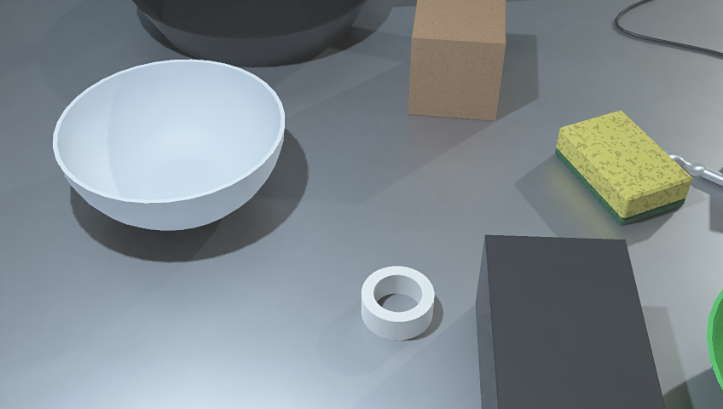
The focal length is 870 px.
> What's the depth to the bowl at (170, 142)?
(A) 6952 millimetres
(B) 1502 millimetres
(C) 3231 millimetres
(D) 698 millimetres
D
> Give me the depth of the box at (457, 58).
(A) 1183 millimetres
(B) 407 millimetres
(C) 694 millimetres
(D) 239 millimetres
C
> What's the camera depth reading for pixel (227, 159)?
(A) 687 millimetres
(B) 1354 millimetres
A
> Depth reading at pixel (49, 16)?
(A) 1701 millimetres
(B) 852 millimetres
B
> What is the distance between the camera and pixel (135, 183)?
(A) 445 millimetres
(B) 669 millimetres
B
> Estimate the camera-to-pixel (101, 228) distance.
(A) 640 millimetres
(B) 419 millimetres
A
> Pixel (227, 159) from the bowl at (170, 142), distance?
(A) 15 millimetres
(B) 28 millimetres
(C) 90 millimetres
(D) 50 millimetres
D
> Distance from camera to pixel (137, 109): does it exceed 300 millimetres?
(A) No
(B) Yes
B
